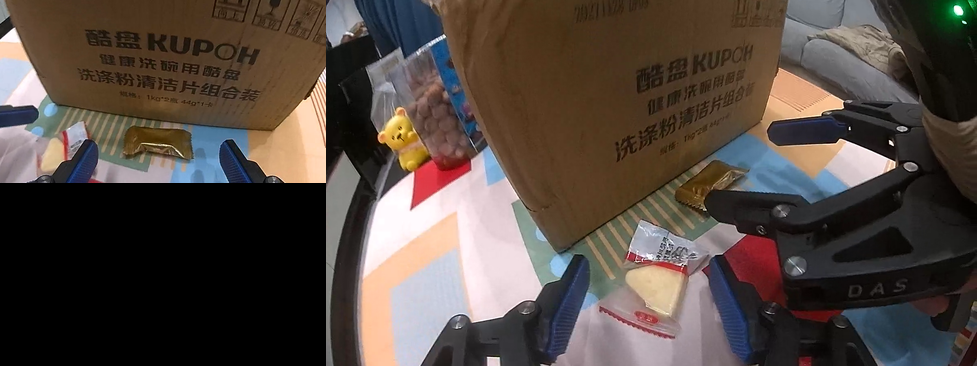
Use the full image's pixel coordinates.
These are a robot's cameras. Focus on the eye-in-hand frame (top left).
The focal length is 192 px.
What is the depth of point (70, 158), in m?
0.134
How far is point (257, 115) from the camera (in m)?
0.146
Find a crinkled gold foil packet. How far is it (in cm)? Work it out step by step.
Position in the image: (157, 142)
Edge pixels: (123, 141), (191, 143)
Apparent size = sqrt((191 - 123)^2 + (143 - 141)^2) = 68 px
Physical size ≈ 5.7 cm
Distance = focal length * physical size / apparent size = 192 * 5.7 / 68 = 16.1 cm
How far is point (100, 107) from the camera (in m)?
0.168
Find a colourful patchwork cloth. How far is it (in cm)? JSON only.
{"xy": [295, 154], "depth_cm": 14.7}
